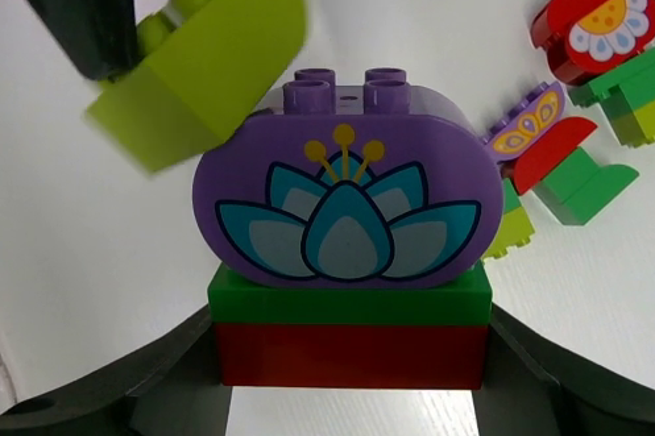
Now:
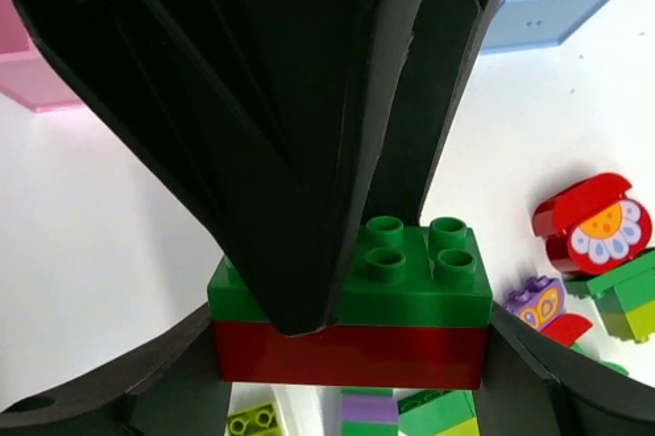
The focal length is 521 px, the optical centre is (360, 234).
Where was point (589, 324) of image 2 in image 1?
[594, 126]
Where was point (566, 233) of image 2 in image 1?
[563, 33]
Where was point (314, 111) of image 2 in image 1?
out of view
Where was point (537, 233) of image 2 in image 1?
[536, 44]
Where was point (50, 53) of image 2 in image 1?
moved
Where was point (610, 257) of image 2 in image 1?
[614, 53]
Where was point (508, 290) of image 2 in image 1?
[507, 105]
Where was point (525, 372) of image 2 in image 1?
on the gripper
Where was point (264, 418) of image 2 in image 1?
hidden
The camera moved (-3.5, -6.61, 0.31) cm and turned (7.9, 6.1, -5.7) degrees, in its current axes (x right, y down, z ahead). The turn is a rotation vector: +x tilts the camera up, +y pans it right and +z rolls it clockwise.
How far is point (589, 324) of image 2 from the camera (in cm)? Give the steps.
Same point in image 1: (594, 126)
Lens distortion: small
With the camera's turn undone = (594, 126) rotated by (-7.9, -6.1, 5.7) degrees = (533, 222)
Shift in y = 222 - 324 = -102 px
Pixels from centre = 222 - 234 = -12 px
Depth = (focal length * move down - pixels from centre * move ahead) / shift = (521 * (-6.61) - (-12) * 0.31) / (-102) = (-3443.81 - (-3.72)) / (-102) = -3440.09 / (-102) = 33.7 cm
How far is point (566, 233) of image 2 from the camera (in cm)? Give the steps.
Same point in image 1: (563, 33)
Lens distortion: small
With the camera's turn undone = (563, 33) rotated by (-7.9, -6.1, 5.7) degrees = (509, 134)
Shift in y = 134 - 233 = -99 px
Pixels from centre = 134 - 234 = -100 px
Depth = (focal length * move down - pixels from centre * move ahead) / shift = (521 * (-6.61) - (-100) * 0.31) / (-99) = (-3443.81 - (-31)) / (-99) = -3412.81 / (-99) = 34.5 cm
